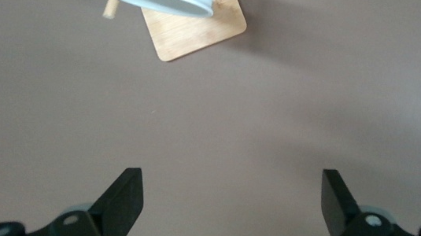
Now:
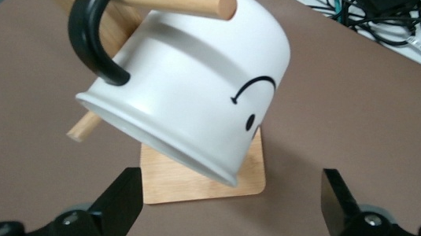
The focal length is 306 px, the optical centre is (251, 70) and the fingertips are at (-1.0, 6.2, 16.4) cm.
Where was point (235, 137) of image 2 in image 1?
out of view
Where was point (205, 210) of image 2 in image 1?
[209, 53]
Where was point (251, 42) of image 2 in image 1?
out of view
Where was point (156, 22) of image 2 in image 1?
out of view
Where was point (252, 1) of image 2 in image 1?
out of view
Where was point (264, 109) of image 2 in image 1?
out of view
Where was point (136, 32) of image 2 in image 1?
out of view
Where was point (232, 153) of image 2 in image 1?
out of view
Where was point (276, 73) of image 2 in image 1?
out of view
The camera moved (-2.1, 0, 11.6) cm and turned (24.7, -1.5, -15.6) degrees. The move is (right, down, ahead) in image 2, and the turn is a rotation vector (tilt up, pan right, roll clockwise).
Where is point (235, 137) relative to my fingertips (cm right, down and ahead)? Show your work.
Same point in image 1: out of view, so can't triangulate
Depth by eye ≈ 14.5 cm
Right of the camera = (x - centre x) * depth / focal length = (235 - 251) * 14.5 / 306 = -0.8 cm
Down from the camera = (y - centre y) * depth / focal length = (137 - 70) * 14.5 / 306 = 3.2 cm
From the fingertips = (right, down, depth) - fingertips = (-0.8, 3.2, 14.5) - (-1.0, 6.2, 16.4) = (0.2, -3.0, -1.9) cm
Between the fingers? no
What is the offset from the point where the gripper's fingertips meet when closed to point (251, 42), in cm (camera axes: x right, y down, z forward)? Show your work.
Same point in image 1: out of view, so can't triangulate
Depth by eye ≈ 15.1 cm
Right of the camera = (x - centre x) * depth / focal length = (251 - 251) * 15.1 / 306 = 0.0 cm
Down from the camera = (y - centre y) * depth / focal length = (42 - 70) * 15.1 / 306 = -1.4 cm
From the fingertips = (right, down, depth) - fingertips = (0.0, -1.4, 15.1) - (-1.0, 6.2, 16.4) = (1.0, -7.6, -1.3) cm
Between the fingers? no
